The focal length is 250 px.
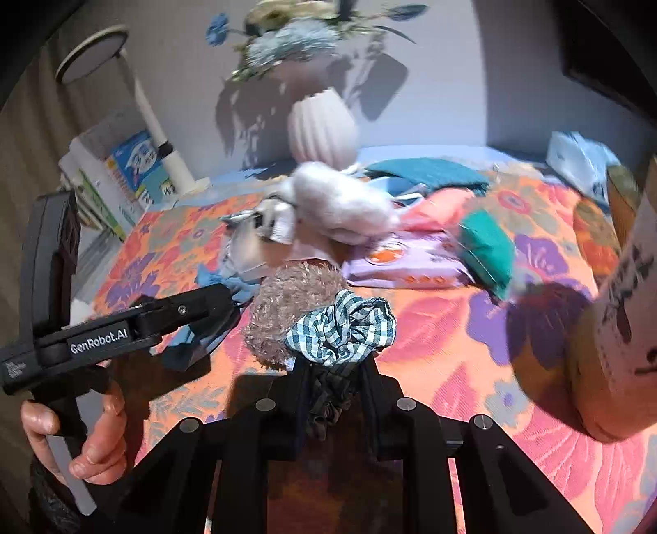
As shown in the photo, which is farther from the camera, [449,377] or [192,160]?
[192,160]

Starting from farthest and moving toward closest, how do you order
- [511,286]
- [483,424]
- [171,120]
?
1. [171,120]
2. [511,286]
3. [483,424]

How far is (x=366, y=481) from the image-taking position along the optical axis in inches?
3.84

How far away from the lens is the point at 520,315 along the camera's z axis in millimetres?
128

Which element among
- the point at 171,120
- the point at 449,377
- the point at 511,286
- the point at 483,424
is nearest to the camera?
the point at 483,424

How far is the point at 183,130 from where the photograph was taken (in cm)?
41.0

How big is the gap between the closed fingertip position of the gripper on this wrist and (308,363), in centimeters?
2.7

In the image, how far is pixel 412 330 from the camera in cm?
14.5

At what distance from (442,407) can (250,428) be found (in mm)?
95

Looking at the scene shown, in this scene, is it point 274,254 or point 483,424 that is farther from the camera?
point 274,254

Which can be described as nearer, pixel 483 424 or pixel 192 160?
pixel 483 424

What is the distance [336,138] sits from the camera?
10.23 inches

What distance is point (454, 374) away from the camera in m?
0.12

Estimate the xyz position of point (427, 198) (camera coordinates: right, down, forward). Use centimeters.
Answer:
(7.9, -7.7, 19.0)

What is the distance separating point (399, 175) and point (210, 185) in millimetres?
400

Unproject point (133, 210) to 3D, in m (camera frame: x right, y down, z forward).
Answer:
(-0.449, -0.182, 0.421)

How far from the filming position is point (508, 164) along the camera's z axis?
10.07 inches

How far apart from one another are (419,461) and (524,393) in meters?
0.10

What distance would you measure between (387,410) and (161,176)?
25.89 inches

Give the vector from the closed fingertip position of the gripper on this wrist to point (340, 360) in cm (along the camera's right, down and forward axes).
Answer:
(0.3, -0.7, -2.3)

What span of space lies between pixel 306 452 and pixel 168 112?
0.65m

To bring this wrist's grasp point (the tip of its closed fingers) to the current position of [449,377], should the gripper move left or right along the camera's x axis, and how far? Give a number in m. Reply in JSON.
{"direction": "right", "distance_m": 0.062}

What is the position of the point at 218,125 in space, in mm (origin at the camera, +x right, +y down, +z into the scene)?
(-231, -339, 398)

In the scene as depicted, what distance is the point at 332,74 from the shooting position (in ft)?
0.95

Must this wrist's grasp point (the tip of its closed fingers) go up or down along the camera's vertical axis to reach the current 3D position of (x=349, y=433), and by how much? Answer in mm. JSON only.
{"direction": "down", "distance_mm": 37}

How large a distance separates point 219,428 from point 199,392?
0.10 m

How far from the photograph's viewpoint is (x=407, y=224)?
0.17m
